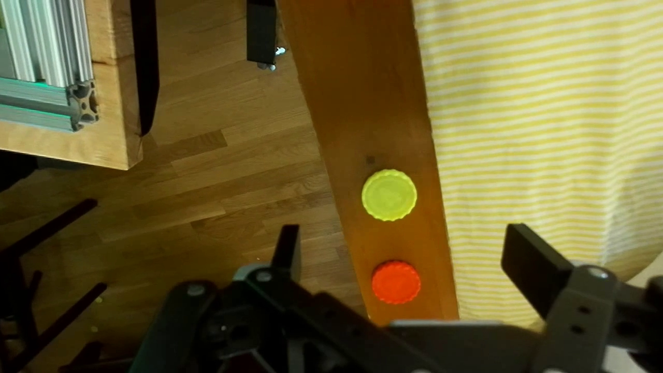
> Which is nearest the camera out of the worktop seen at (111, 142) and the wooden bed rail seen at (362, 93)?
The wooden bed rail
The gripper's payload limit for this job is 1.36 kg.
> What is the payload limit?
1.36 kg
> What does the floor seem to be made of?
Wooden boards
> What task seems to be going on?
A gripper seems to be reaching toward small round objects on a wooden plank.
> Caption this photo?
A dark gripper hovers over a yellow disc and a red disc on a brown plank beside striped fabric.
